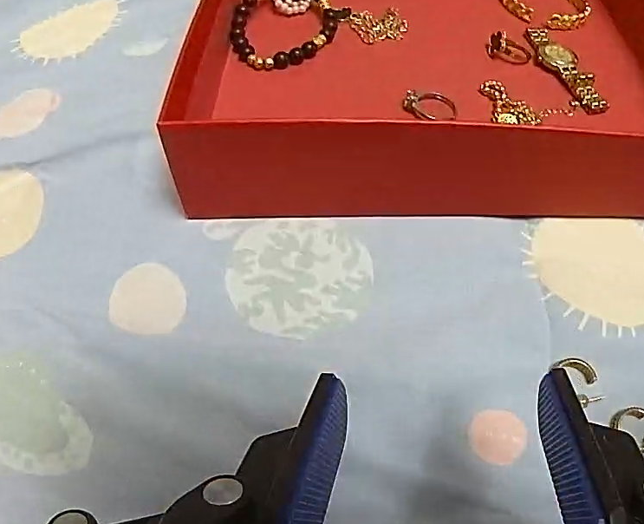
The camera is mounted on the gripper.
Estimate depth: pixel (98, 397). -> 165 millimeters
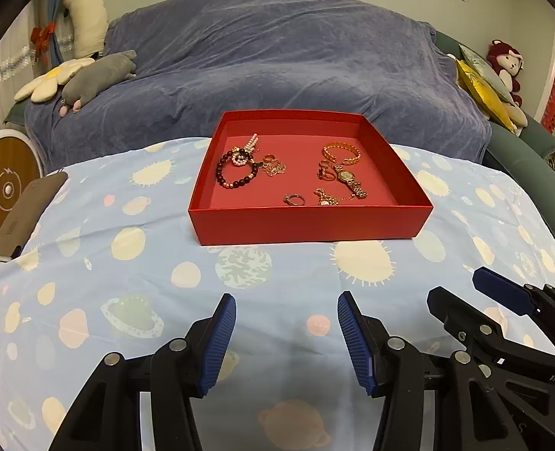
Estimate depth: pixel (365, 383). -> 64 millimeters
